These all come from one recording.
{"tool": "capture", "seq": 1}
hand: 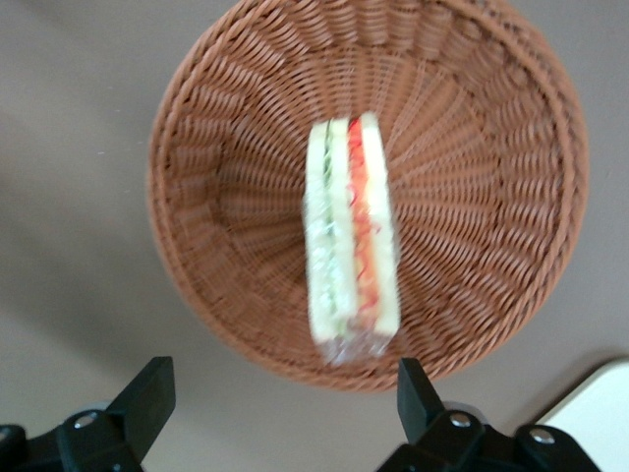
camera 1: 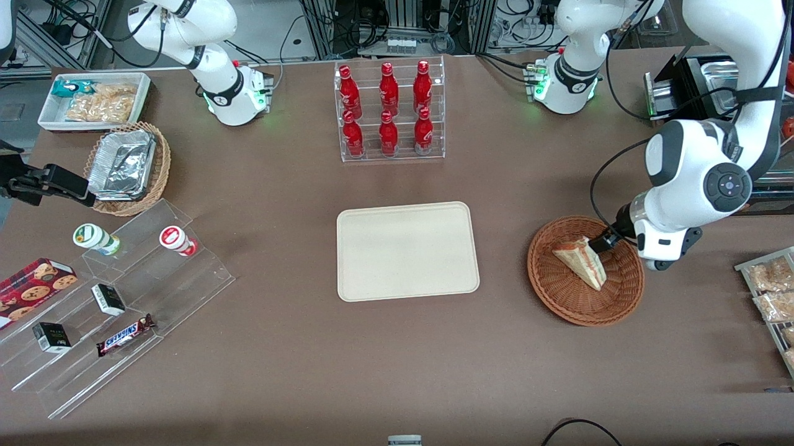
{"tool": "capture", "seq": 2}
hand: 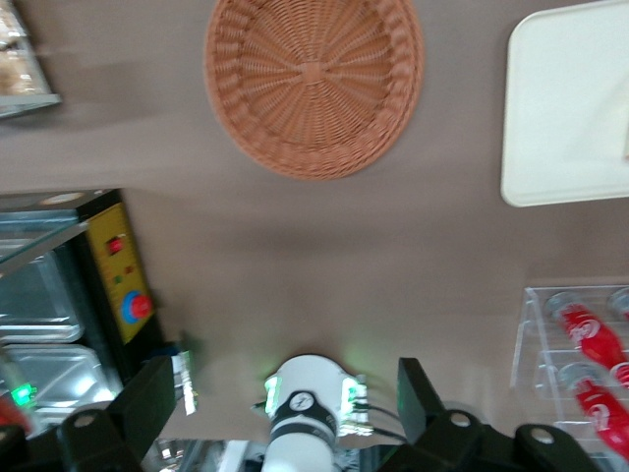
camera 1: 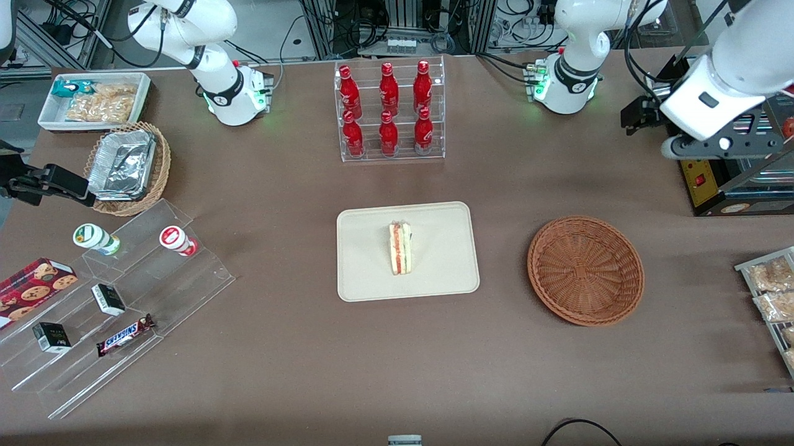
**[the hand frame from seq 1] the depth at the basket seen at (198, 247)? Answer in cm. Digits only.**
29.5

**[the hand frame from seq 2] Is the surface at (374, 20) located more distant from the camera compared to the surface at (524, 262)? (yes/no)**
No.

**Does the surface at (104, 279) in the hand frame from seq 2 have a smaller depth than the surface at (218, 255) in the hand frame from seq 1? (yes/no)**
No.

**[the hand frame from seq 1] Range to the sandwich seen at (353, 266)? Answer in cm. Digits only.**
21.5

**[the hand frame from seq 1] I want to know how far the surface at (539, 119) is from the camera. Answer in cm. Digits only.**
24.0

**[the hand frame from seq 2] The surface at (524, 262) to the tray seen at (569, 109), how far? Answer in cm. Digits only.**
24.4

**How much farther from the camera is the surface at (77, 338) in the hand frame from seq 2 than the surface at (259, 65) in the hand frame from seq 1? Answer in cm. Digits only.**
39.5

